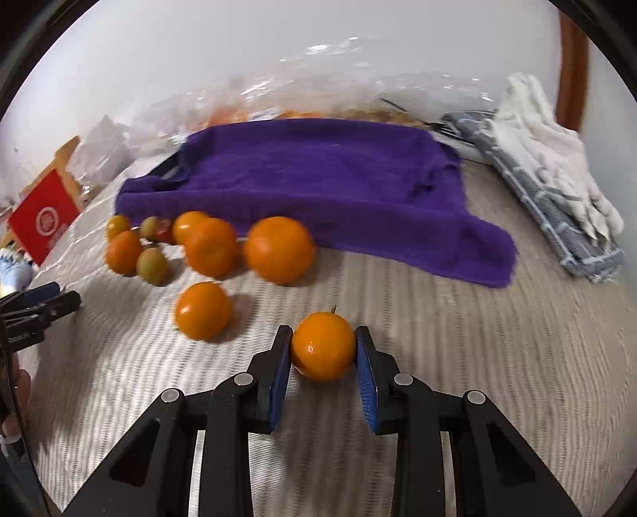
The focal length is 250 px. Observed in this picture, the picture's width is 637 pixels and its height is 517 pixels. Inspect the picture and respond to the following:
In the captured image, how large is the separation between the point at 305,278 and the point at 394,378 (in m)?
0.094

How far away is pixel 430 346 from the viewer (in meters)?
0.122

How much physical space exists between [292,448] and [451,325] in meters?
0.110

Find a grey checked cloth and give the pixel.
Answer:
(557,223)

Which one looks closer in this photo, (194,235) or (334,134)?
(194,235)

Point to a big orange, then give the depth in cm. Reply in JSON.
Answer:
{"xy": [279, 249], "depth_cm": 13.4}

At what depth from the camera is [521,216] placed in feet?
0.660

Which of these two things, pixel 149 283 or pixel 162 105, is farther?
pixel 162 105

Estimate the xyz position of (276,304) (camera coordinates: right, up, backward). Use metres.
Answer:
(-0.029, -0.021, -0.145)

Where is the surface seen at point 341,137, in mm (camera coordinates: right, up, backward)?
(24, 176, -289)

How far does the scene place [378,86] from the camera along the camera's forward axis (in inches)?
11.87

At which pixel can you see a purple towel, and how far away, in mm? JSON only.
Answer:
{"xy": [319, 183], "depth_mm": 226}

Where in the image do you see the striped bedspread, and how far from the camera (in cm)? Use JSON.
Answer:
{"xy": [478, 358], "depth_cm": 11.3}

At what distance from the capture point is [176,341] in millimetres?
128

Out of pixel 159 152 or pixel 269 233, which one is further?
pixel 159 152

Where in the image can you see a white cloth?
(557,151)

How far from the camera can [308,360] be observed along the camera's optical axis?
0.097 meters

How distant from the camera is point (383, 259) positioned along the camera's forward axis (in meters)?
0.166

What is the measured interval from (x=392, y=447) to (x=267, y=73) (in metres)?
0.538

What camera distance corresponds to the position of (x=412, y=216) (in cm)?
14.1

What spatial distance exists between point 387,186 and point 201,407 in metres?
0.221

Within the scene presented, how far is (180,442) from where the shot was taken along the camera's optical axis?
5.0cm
